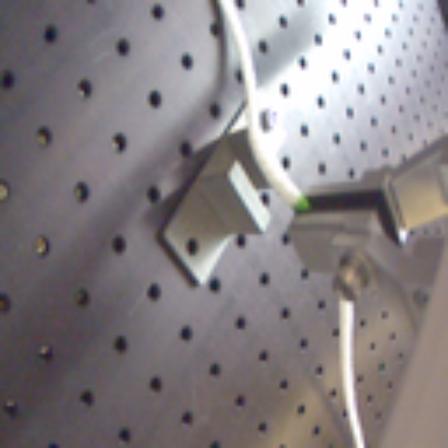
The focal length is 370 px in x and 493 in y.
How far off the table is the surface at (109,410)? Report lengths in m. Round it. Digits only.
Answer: 0.00
